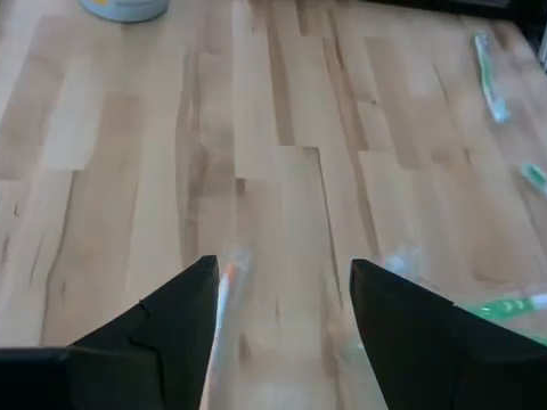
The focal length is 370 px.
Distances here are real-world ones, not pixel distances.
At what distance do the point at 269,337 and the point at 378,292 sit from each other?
0.21 m

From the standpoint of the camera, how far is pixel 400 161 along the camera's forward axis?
0.40 metres

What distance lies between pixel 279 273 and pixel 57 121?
252 mm

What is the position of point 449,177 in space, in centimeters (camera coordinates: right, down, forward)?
(18.8, -3.0, 40.7)

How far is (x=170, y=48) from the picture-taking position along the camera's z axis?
1.365 feet

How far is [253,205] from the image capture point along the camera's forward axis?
337mm

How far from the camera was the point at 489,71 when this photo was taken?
516mm

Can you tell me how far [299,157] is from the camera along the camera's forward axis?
37.6 cm

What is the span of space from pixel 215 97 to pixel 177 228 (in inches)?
6.32

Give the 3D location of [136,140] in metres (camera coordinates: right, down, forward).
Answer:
(-0.131, -0.061, 0.345)

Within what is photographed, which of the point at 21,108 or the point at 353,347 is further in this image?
the point at 21,108

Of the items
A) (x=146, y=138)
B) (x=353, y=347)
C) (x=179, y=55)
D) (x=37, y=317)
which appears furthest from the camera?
(x=179, y=55)

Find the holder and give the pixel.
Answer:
(125, 9)

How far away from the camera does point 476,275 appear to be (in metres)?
0.35

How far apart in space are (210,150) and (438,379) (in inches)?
12.43

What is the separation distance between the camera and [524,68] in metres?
0.54

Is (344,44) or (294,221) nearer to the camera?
(294,221)

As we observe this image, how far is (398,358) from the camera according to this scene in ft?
0.26
